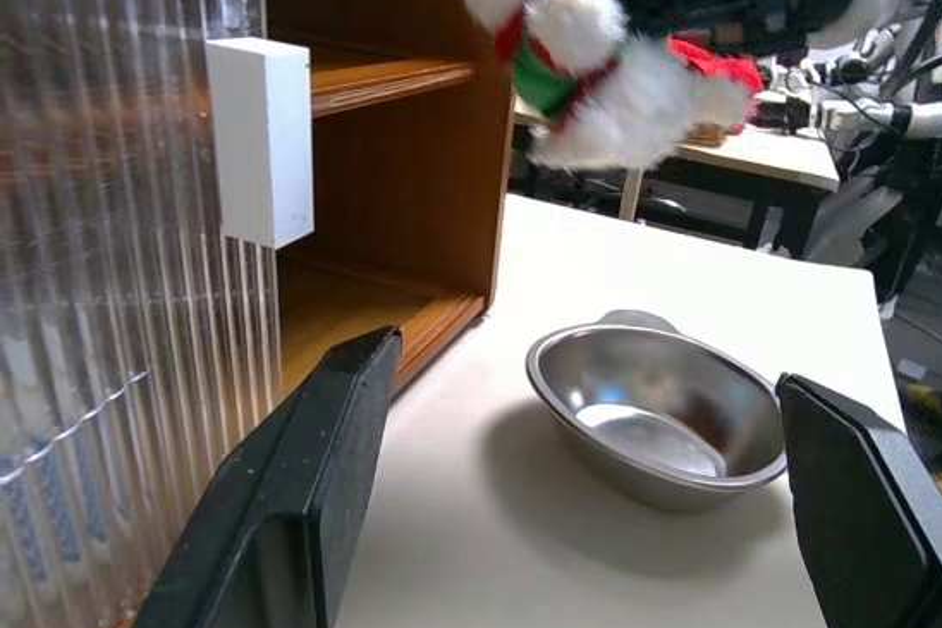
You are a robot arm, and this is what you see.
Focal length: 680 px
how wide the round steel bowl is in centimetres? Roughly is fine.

Approximately 14 centimetres

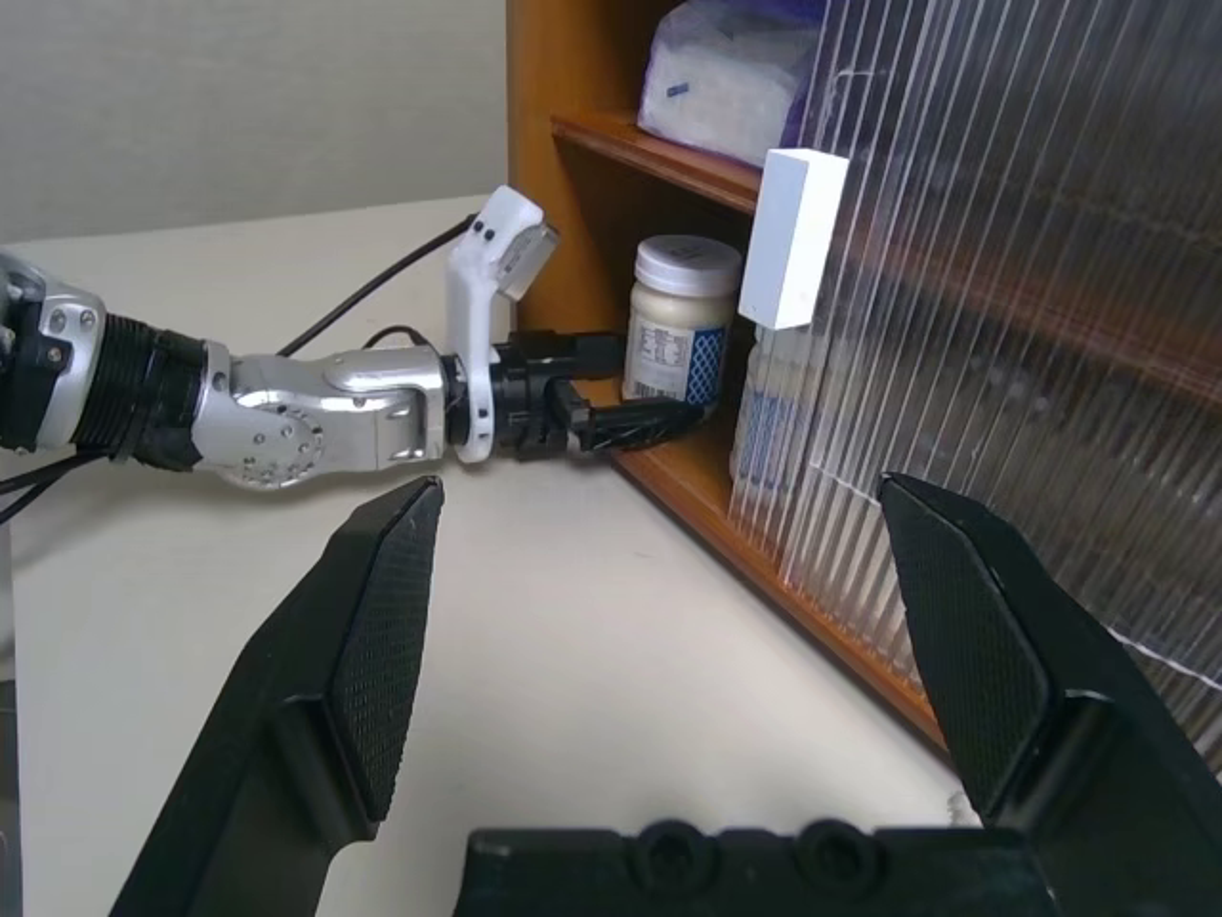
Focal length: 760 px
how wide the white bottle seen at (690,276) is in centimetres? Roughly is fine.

Approximately 5 centimetres

